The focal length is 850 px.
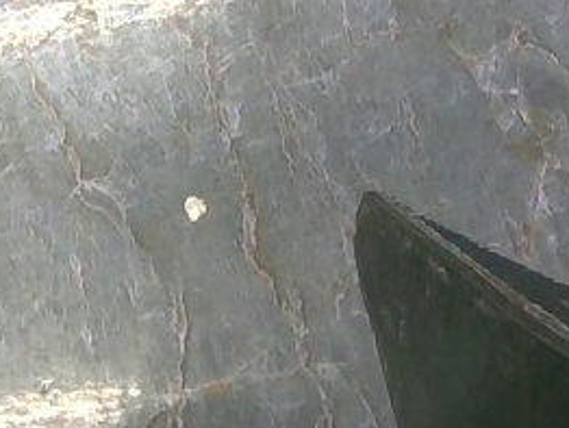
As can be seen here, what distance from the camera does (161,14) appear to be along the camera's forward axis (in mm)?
262

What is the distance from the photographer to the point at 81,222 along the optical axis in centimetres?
25.9

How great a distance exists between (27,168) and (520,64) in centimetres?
15.3

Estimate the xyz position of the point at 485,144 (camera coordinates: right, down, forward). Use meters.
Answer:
(0.058, -0.021, 0.265)

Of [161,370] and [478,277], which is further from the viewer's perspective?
[161,370]

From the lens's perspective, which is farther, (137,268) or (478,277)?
(137,268)

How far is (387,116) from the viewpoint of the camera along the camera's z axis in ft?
0.867

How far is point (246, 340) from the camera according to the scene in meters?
0.260

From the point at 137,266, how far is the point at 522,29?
136 mm

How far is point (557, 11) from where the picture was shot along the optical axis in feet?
0.878

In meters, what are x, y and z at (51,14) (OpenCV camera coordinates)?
(-0.074, -0.064, 0.261)

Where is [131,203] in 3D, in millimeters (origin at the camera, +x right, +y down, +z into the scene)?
(-47, -3, 260)

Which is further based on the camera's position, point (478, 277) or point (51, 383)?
point (51, 383)

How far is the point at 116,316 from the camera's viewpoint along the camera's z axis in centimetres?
25.9

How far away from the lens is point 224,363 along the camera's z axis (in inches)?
10.22

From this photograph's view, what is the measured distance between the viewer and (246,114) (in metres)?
0.262

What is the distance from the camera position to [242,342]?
260 millimetres

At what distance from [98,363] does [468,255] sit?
16.5 centimetres

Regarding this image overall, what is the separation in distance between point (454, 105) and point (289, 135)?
1.96 inches

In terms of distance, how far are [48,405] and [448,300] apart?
17.4cm
